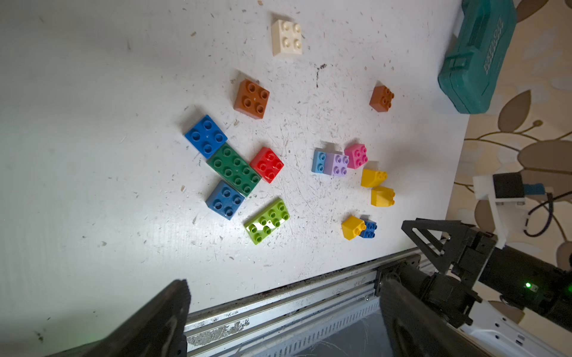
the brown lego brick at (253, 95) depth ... 22.6 centimetres
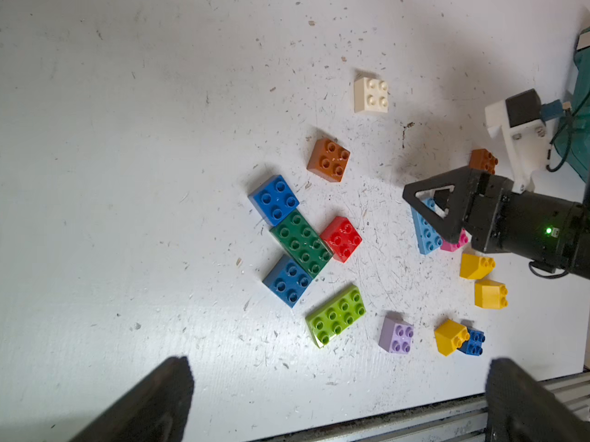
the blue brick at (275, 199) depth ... 27.0 centimetres
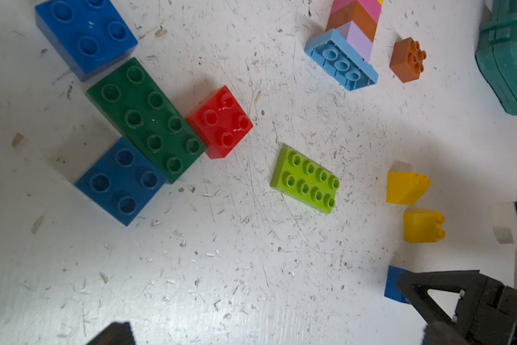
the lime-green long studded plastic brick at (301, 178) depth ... 23.8 centimetres
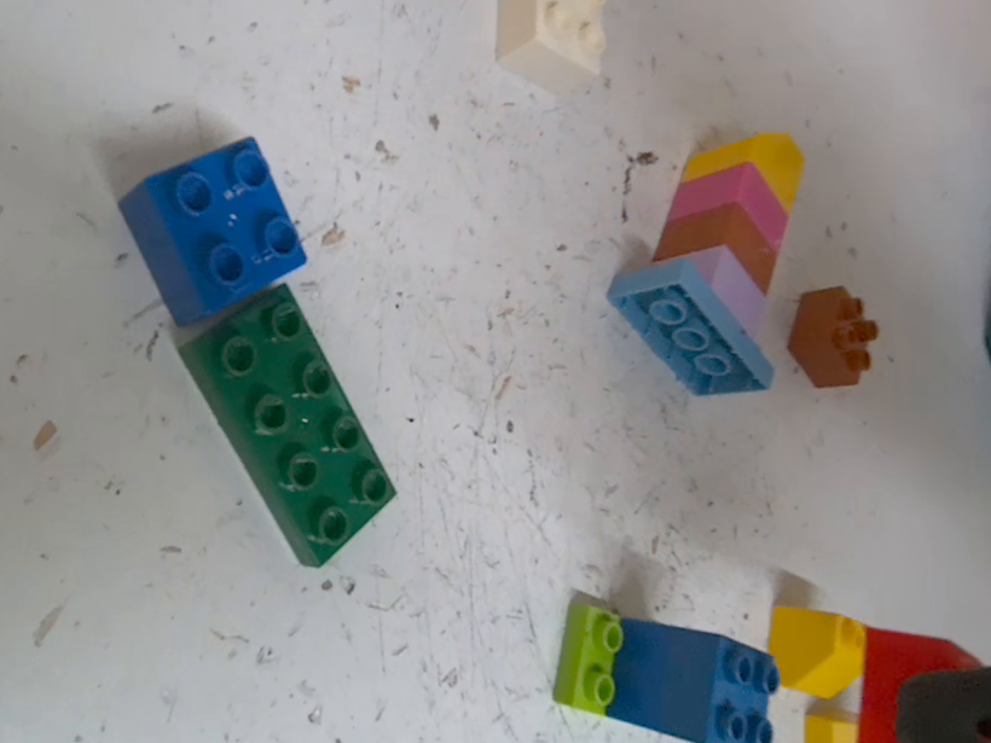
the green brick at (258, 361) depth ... 19.8 centimetres
